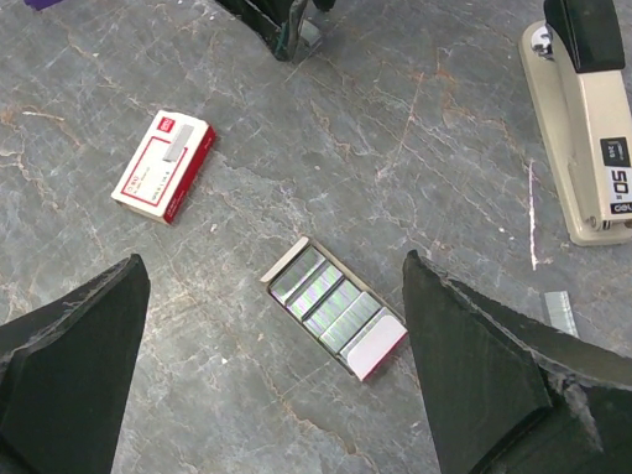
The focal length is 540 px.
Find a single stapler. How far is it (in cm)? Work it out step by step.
Location: (585, 113)
Endpoints: (537, 120), (627, 99)
Size in pixels = √((627 − 537)² + (120 − 99)²) = 92 px
Actual size ≈ 5.2 cm
Distance = focal length × actual size ÷ size in pixels = 540 × 5.2 ÷ 92 = 30.5 cm
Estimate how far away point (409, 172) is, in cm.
32.8
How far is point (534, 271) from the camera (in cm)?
29.7
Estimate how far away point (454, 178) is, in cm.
32.3
